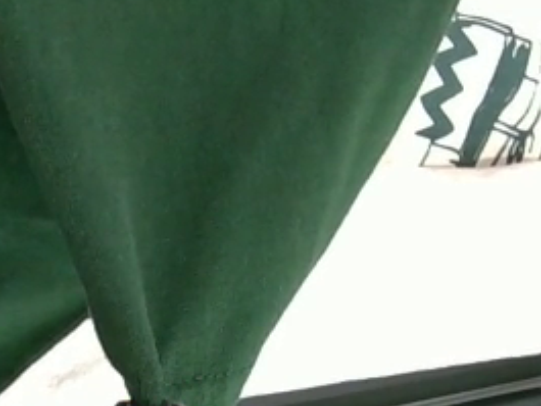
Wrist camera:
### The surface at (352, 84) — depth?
It's about 29.7 cm away.

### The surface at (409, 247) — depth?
It's about 36.4 cm away.

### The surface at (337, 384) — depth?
It's about 37.2 cm away.

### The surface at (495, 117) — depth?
It's about 38.5 cm away.

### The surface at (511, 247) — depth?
It's about 41.3 cm away.

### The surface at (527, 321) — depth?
It's about 44.3 cm away.

